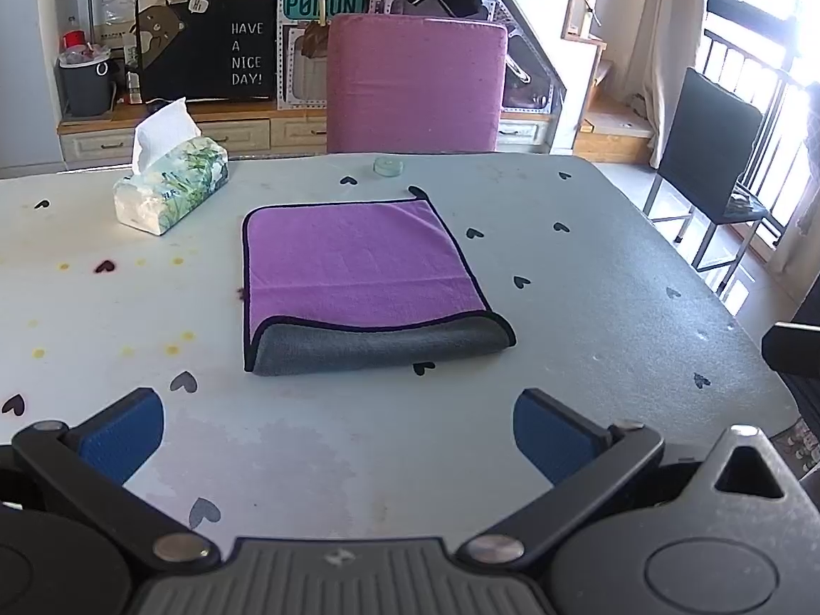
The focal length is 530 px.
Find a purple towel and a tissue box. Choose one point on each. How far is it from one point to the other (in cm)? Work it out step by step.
Purple towel: at (357, 266), depth ~ 68.5 cm
Tissue box: at (170, 184), depth ~ 70.6 cm
Difference across the image ~ 28.2 cm
Depth difference = 70.6 - 68.5 = 2.1 cm
Straight-line distance = sqrt(difference across the image**2 + depth difference**2) = sqrt(28.2**2 + 2.1**2) = 28.3 cm
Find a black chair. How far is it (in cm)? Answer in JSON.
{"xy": [710, 177], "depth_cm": 157.8}
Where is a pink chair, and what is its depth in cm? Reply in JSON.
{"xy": [414, 85], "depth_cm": 204.7}
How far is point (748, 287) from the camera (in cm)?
195.3
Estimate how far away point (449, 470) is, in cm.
46.4
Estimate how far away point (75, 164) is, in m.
2.254
